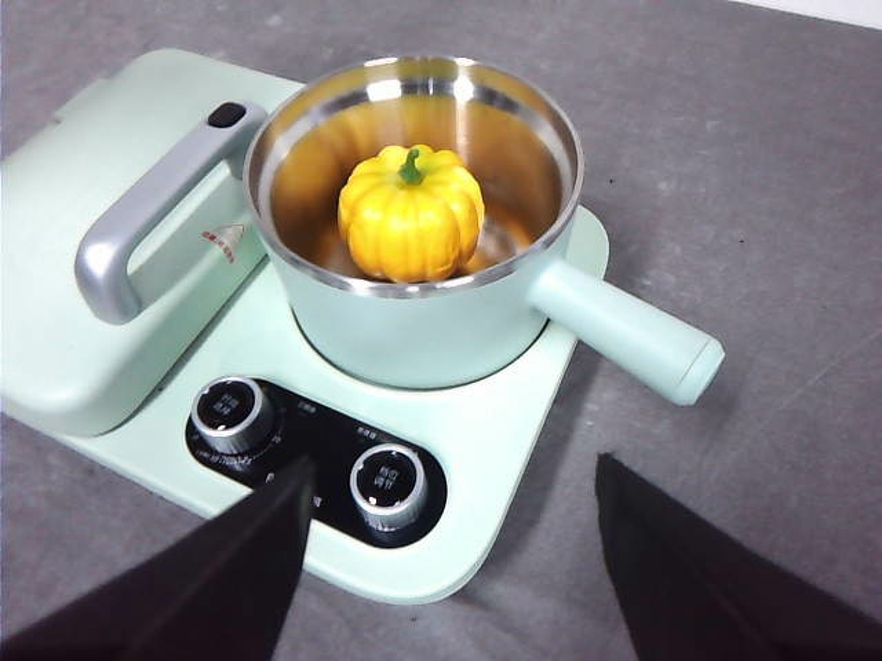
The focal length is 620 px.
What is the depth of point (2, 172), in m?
0.376
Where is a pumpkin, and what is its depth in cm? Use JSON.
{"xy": [411, 215], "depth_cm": 32.0}
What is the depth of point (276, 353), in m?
0.334
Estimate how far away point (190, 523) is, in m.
0.338
